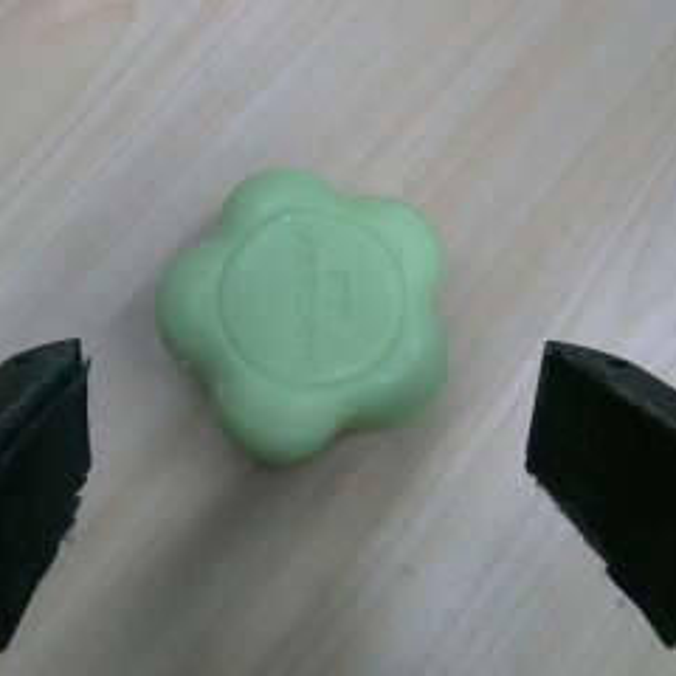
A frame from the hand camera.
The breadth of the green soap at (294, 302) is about 0.058 m.
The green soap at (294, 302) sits 0.125 m from the camera.
